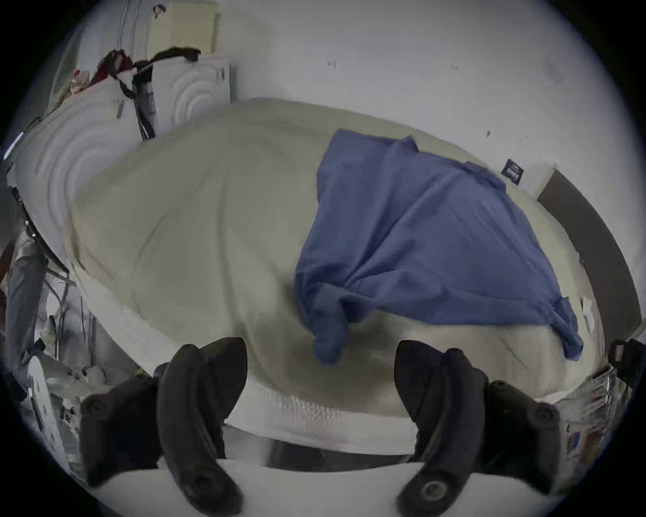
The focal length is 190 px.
[request] What depth does the camera see the spot at pixel <463, 319> at?
[reply] ~15.3 cm
[request] Please tell me the depth of the spot at pixel <443, 216> as seen from the camera.
[reply] ~24.2 cm
[request] The spot at pixel <212, 231> is how far from the camera?
[reply] ~18.4 cm
[request] please estimate depth for the spot at pixel <456, 215>
[reply] ~24.9 cm
[request] The spot at pixel <406, 282> closer than 9.6 cm to the lens? Answer yes or no.
[reply] no
